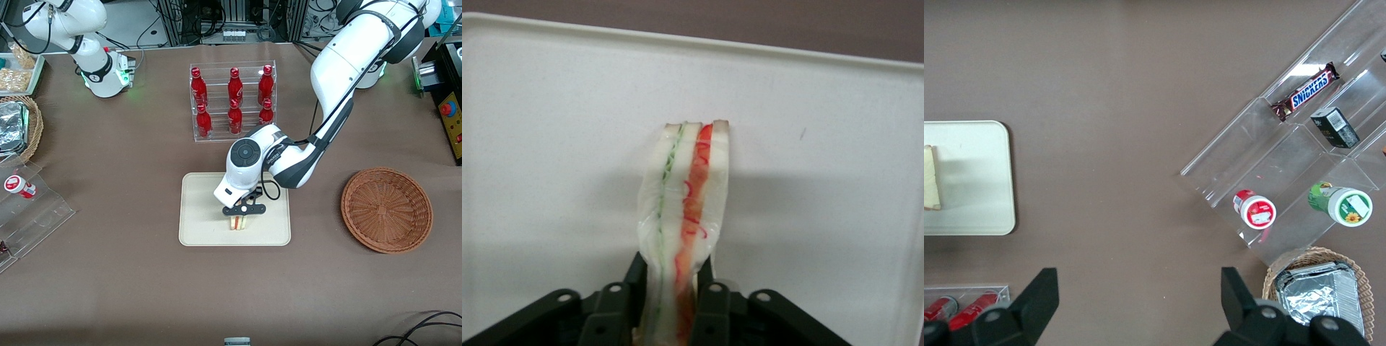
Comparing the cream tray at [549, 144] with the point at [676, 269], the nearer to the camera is the point at [676, 269].
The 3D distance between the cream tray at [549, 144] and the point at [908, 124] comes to 27.4 cm.
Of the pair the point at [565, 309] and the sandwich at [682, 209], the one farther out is the sandwich at [682, 209].
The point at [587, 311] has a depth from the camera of 11.0 cm.
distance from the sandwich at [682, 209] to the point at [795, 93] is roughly 12.9 cm
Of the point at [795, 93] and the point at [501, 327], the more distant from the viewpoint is the point at [795, 93].
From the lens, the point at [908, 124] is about 21.6 cm away.
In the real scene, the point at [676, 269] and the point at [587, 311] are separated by 4.3 cm, point to point.
